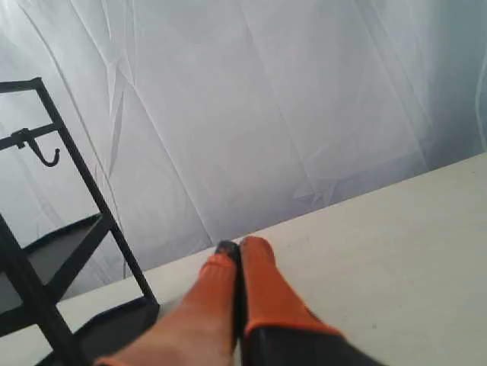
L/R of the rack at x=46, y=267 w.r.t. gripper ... left
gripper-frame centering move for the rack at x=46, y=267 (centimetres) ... left by 21.1 and down by 17.4
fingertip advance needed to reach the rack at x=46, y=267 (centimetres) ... 25.1
